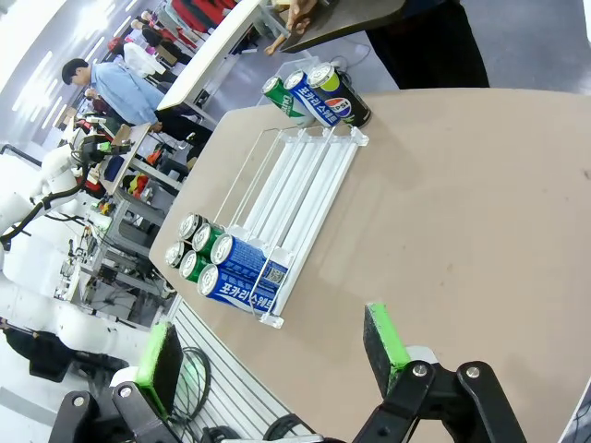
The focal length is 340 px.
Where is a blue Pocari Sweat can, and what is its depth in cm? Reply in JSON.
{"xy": [233, 254], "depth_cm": 49.7}
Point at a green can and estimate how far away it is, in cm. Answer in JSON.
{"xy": [273, 89], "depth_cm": 68.2}
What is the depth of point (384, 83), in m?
2.001
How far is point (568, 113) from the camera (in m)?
0.347
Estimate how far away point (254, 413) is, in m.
0.692
